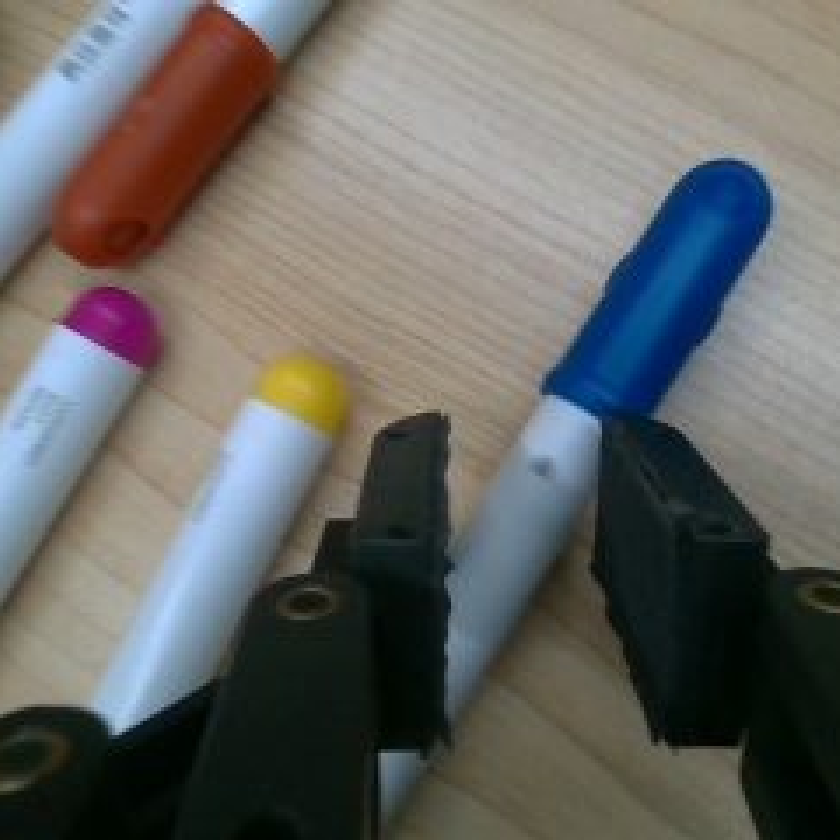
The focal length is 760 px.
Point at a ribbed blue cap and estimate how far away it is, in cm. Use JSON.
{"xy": [656, 313], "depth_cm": 11.3}
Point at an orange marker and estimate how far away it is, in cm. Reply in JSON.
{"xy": [145, 166], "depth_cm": 12.4}
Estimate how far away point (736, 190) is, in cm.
10.0
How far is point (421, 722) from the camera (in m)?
0.075
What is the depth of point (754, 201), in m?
0.099
